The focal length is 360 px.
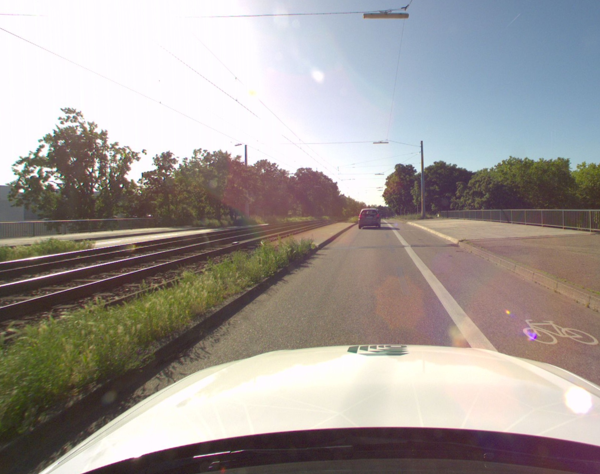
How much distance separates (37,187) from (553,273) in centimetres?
6521

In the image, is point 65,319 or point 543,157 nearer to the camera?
point 65,319

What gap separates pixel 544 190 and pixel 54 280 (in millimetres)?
62670

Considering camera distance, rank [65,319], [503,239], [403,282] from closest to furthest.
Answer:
[65,319]
[403,282]
[503,239]

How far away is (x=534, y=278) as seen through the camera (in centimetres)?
683

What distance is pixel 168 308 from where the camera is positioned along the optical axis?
480 centimetres

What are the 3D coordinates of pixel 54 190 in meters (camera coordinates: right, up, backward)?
(-33.89, 6.79, -59.61)

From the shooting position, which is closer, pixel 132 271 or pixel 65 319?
pixel 65 319

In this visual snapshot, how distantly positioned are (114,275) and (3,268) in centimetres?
389

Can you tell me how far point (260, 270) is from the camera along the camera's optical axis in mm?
8126

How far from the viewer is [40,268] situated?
31.7 ft

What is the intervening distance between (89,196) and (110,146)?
28.2ft

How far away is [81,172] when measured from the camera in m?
62.2

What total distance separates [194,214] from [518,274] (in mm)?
49985

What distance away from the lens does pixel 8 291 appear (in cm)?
716

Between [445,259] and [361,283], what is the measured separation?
3.86 metres

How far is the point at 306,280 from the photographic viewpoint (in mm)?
7978

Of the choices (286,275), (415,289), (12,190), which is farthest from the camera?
(12,190)

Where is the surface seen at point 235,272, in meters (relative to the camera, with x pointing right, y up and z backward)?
(-1.21, -0.70, -7.92)

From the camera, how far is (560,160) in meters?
51.6

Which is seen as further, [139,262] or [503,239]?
[503,239]

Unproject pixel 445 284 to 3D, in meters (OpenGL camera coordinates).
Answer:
(2.87, -0.93, -6.74)

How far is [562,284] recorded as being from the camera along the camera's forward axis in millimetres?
5709
